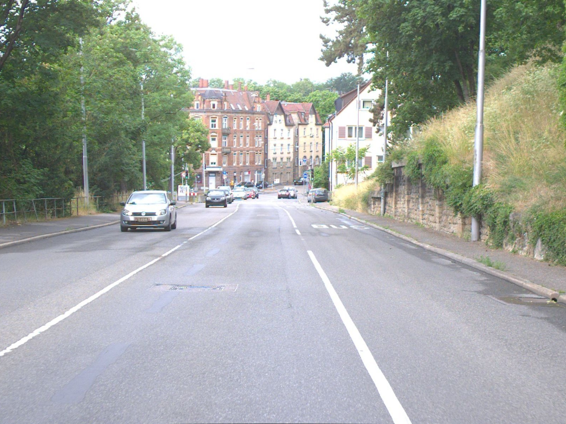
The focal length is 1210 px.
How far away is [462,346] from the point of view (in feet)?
38.7

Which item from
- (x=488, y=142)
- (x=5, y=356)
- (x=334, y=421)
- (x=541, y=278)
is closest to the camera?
(x=334, y=421)

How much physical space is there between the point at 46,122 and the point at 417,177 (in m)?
15.5

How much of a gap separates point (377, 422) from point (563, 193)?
19.5m

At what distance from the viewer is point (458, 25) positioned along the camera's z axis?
5050cm

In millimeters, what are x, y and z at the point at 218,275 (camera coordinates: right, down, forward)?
(-1093, 1078, 20562)

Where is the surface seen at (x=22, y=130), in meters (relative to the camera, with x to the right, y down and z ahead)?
(-10.44, -3.26, 48.38)

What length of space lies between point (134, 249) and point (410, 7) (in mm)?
27099

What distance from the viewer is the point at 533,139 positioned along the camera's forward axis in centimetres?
3692

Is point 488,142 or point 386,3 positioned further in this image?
point 386,3

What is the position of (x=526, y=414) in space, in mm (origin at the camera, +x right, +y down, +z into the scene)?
(1662, 1373, 8292)

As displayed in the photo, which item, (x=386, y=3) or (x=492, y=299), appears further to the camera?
(x=386, y=3)

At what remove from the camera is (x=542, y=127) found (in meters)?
36.1

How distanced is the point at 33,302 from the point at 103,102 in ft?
166

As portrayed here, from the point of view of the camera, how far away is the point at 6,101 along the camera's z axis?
4350 centimetres

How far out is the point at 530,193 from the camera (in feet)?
93.0

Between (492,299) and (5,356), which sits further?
(492,299)

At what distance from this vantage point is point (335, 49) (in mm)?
77738

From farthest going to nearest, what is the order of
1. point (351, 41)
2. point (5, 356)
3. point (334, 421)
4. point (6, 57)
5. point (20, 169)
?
point (351, 41)
point (20, 169)
point (6, 57)
point (5, 356)
point (334, 421)

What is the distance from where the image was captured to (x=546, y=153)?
100 ft

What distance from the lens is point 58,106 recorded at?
44.0 meters

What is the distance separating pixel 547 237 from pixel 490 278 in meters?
4.09

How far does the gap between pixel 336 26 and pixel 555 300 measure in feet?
192
